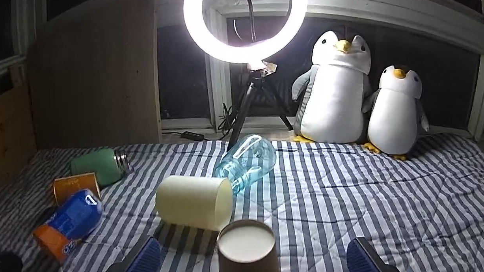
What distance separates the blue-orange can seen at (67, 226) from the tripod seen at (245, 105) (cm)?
Best guess: 44.3 centimetres.
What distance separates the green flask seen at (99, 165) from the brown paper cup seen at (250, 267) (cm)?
Best guess: 38.6 centimetres.
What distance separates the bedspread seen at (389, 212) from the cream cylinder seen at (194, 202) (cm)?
Best guess: 30.0 centimetres.
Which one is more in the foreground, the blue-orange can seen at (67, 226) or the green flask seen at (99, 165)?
It looks like the blue-orange can is nearer.
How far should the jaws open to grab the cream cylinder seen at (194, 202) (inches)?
Close to 2.7 inches.
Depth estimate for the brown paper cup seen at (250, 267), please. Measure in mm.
Close to 203 millimetres.
